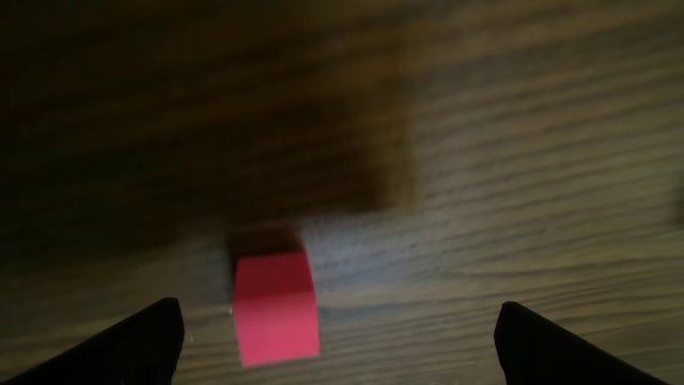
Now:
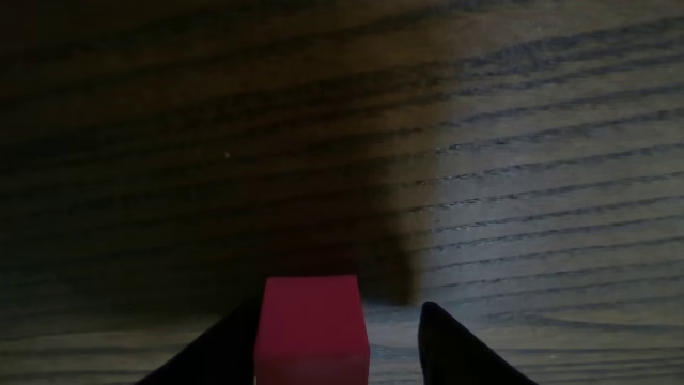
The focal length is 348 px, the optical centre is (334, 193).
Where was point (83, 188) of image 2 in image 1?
[93, 202]
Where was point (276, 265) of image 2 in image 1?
[245, 249]
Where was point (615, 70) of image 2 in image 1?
[461, 89]
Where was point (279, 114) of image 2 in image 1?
[237, 136]
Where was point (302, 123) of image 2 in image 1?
[254, 141]
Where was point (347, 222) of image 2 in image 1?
[295, 211]
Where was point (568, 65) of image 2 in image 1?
[430, 89]
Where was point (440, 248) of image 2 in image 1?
[366, 225]
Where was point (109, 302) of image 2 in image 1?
[114, 293]
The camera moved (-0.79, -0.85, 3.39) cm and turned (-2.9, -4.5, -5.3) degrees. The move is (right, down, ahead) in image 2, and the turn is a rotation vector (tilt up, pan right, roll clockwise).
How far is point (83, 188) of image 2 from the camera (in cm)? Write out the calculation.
In image 1: (93, 202)
Lens distortion: small
Without the rotation = (93, 202) rotated by (2.9, 4.5, 5.3) degrees = (132, 164)
Disparity in x = 132 − 83 = 49 px
Pixels from centre = 132 − 334 = -202 px
Depth = (focal length × move right − pixels from centre × move ahead) / disparity = (348 × (-0.79) − (-202) × 3.39) / 49 = (-274.92 − (-684.78)) / 49 = 409.86 / 49 = 8.4 cm
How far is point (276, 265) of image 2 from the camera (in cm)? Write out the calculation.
In image 1: (245, 249)
Lens distortion: small
Without the rotation = (245, 249) rotated by (2.9, 4.5, 5.3) degrees = (270, 223)
Disparity in y = 223 − 265 = -42 px
Pixels from centre = 223 − 193 = 30 px
Depth = (focal length × move down − pixels from centre × move ahead) / disparity = (348 × (-0.85) − 30 × 3.39) / (-42) = (-295.8 − 101.7) / (-42) = -397.5 / (-42) = 9.5 cm
